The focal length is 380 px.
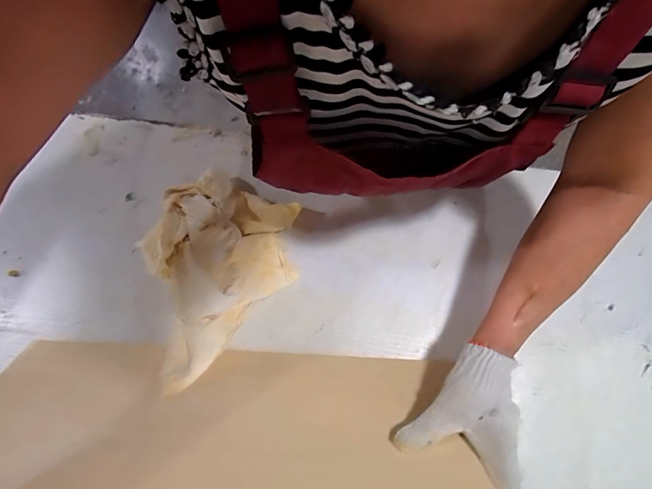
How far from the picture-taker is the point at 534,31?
0.672 feet

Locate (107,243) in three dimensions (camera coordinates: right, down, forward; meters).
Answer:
(-0.277, -0.001, 0.496)

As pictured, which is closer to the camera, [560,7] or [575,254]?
[560,7]

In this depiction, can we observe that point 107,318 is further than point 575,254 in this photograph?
Yes

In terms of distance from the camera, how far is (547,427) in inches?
15.91

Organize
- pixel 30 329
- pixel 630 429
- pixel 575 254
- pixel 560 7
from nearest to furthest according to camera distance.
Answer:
1. pixel 560 7
2. pixel 575 254
3. pixel 630 429
4. pixel 30 329

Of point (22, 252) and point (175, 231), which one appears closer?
point (175, 231)

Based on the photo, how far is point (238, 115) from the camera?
1.492m

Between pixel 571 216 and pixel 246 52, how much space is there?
0.301 meters

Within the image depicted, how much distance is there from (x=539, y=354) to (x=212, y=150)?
0.480m

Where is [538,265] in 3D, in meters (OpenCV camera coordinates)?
(0.195, 0.019, 0.346)

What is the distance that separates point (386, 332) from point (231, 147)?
32.0 cm

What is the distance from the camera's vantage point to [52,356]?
442 mm

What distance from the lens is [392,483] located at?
32.8 cm

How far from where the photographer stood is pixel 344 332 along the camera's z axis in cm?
44.7

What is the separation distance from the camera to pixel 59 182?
1.709 ft

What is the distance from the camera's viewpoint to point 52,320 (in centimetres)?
46.2

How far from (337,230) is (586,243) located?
0.266m

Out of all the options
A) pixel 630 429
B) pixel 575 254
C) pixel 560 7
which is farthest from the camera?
pixel 630 429

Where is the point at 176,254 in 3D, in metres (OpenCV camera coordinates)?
(-0.158, 0.010, 0.411)

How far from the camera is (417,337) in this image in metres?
0.442

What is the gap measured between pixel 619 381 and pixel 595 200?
0.234 metres

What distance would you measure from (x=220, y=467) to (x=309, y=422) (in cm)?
8.7
